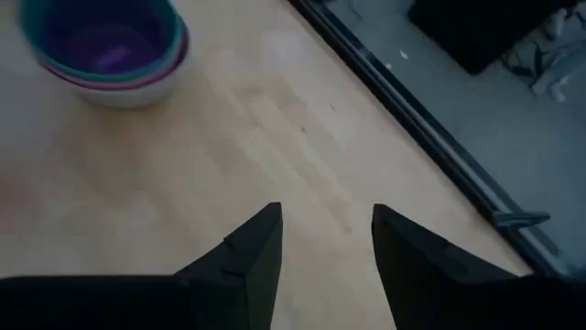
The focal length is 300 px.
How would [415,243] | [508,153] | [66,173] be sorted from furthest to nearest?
1. [508,153]
2. [66,173]
3. [415,243]

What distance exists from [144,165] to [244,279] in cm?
34.7

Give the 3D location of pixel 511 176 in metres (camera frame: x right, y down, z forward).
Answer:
(1.252, 0.056, 1.704)

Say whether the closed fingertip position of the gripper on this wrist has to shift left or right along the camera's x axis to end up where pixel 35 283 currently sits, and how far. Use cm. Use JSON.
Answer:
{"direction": "left", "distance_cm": 4.3}

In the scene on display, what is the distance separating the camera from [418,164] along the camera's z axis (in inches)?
19.37

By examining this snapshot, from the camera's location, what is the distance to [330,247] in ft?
1.271

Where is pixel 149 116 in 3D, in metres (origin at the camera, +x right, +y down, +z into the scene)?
(-0.191, -0.065, 0.387)

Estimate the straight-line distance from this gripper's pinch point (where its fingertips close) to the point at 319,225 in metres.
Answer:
0.293

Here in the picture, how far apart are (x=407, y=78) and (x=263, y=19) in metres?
1.502

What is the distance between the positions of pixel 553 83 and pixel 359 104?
2.658 metres

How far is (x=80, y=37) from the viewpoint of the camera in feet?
1.223

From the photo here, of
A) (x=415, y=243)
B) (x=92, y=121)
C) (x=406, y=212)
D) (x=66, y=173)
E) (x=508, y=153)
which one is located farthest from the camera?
(x=508, y=153)

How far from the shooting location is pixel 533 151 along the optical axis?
1.861 metres

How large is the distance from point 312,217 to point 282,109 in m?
0.171

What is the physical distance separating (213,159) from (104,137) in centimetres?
13.2

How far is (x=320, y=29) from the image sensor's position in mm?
542

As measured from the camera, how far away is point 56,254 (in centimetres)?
29.9

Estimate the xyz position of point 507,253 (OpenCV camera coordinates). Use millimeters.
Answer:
(340, 139, 471)

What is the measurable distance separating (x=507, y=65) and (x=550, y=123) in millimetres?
526

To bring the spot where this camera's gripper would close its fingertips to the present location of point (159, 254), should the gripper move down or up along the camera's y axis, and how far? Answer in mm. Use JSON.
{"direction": "down", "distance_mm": 78}

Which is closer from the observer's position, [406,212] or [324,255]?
[324,255]

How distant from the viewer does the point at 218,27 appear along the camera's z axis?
0.483m

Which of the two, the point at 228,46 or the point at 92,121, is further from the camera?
the point at 228,46

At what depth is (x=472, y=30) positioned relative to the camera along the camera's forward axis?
1904 millimetres

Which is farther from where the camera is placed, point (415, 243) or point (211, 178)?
point (211, 178)

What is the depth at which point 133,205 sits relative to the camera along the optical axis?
33.8 centimetres

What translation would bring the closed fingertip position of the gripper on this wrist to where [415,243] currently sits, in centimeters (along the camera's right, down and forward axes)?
(1.9, 0.0, -3.6)
